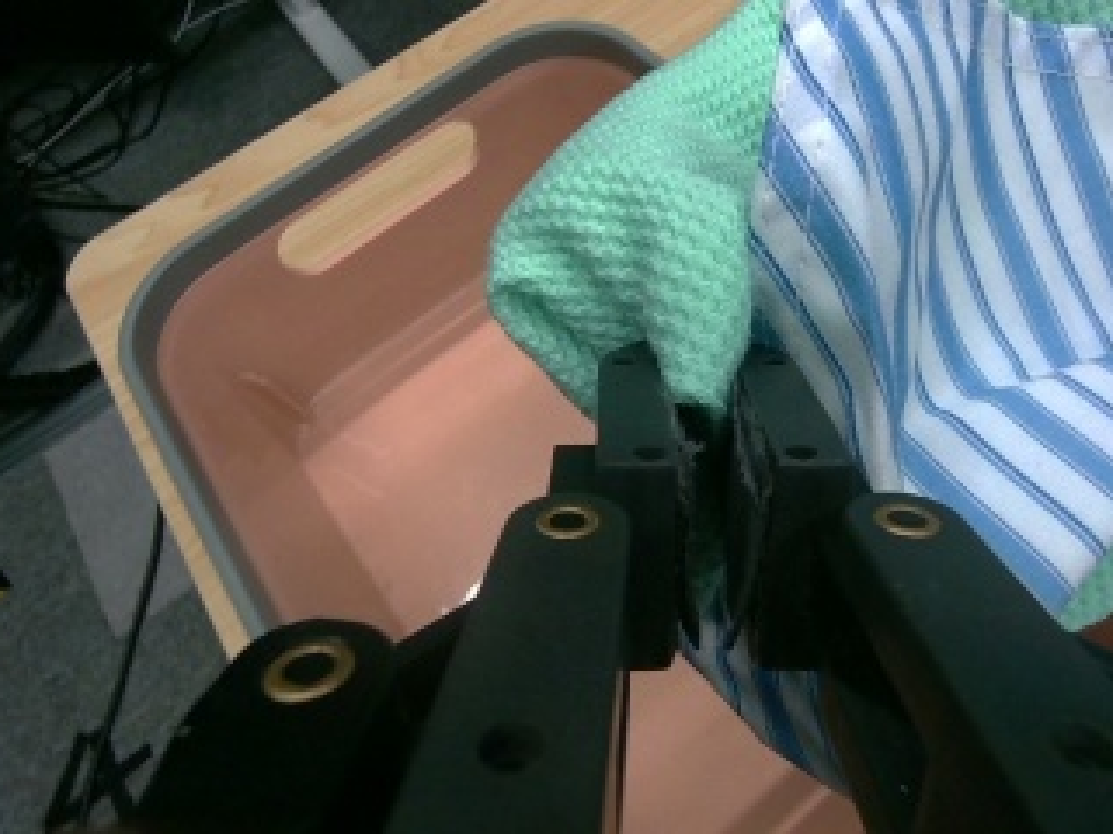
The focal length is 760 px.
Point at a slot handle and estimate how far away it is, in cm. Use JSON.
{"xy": [377, 196], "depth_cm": 27.4}
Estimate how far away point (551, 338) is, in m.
0.11
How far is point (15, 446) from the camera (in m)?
1.20
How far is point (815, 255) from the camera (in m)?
0.10
